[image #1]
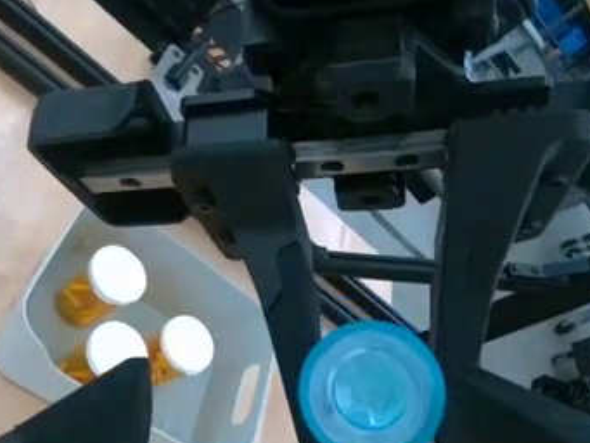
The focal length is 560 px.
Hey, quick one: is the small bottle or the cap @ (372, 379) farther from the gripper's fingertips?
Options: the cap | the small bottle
the small bottle
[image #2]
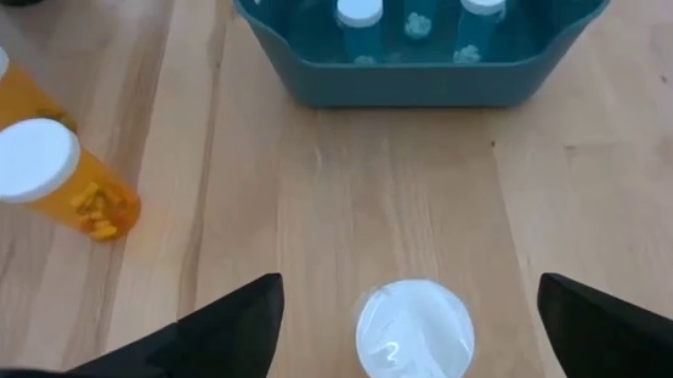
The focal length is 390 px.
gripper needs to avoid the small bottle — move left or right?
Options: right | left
right
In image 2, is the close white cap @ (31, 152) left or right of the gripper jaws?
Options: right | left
left
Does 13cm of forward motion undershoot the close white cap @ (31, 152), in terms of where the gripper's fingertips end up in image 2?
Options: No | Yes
No
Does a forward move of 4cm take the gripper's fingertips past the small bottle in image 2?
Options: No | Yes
No
